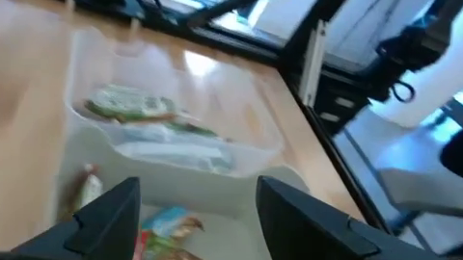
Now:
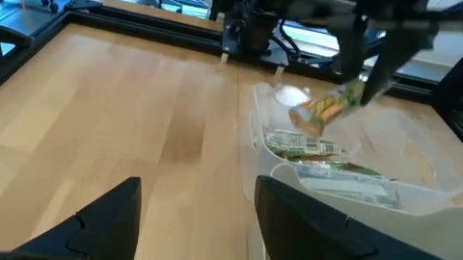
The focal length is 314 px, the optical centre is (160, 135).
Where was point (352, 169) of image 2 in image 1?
[191, 130]
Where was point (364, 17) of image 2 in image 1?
out of view
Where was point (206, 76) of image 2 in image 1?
[45, 23]
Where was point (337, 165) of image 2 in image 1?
[174, 127]
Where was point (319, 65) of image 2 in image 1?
[177, 22]
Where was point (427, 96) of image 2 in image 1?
[274, 61]
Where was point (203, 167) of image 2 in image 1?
[13, 133]
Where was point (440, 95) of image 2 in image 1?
[283, 60]
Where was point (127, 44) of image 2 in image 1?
out of view
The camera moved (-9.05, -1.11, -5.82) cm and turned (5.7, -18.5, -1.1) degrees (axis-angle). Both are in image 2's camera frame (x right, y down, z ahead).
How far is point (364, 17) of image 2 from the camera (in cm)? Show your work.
Same point in image 1: out of view, so can't triangulate
Estimated depth ≈ 30.4 cm
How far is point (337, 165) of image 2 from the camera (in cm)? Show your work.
Same point in image 1: (174, 127)
Lens distortion: small
Without the rotation = (174, 127) rotated by (-5.7, 18.5, 1.1) degrees = (281, 160)
Parallax in x = 281 - 337 = -56 px
Pixels from centre = 281 - 160 = 121 px
Depth = (focal length * move right - pixels from centre * move ahead) / parallax = (314 * (-9.05) - 121 * (-5.82)) / (-56) = (-2841.7 - (-704.22)) / (-56) = -2137.48 / (-56) = 38.2 cm
